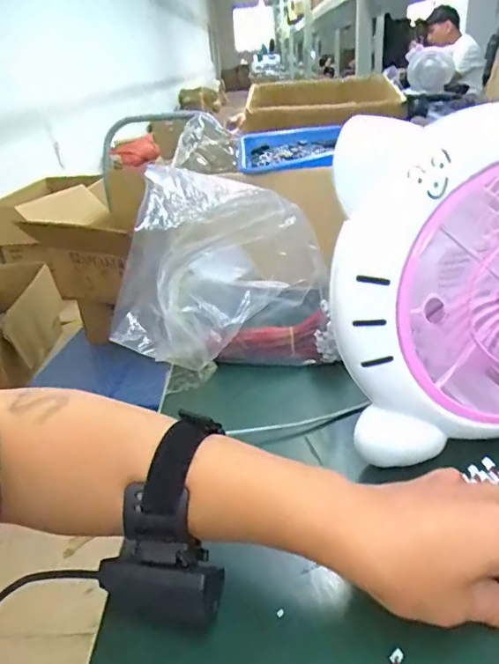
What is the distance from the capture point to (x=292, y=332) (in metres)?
0.529

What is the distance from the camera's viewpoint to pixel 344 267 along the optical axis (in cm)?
34.1

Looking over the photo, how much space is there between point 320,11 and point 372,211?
2.335 m

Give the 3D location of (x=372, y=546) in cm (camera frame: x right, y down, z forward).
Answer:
(6.0, 10.5, 25.1)

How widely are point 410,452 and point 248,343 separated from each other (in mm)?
208

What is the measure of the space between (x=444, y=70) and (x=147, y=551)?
8.314ft

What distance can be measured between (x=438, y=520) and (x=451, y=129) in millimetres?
235

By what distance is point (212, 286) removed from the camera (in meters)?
0.544

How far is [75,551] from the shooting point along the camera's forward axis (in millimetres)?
1136

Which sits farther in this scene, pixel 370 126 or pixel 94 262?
pixel 94 262

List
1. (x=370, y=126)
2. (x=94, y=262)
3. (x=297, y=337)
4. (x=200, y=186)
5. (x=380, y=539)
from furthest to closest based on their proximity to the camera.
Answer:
1. (x=94, y=262)
2. (x=297, y=337)
3. (x=200, y=186)
4. (x=370, y=126)
5. (x=380, y=539)

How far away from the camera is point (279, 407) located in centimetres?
51.1

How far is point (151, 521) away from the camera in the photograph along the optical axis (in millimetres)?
278

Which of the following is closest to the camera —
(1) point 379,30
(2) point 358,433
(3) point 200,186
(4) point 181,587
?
(4) point 181,587

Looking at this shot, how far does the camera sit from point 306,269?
1.584ft

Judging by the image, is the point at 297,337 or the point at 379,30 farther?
the point at 379,30

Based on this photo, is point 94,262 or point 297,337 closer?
point 297,337

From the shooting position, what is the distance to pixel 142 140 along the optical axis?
216.6 cm

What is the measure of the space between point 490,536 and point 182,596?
0.559 ft

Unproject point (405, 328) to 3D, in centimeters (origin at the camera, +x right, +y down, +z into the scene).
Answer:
(10.3, -0.3, 33.8)

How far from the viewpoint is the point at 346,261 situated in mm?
341

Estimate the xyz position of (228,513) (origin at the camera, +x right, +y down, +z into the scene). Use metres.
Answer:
(-0.011, 0.096, 0.269)

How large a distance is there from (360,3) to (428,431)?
3.977ft
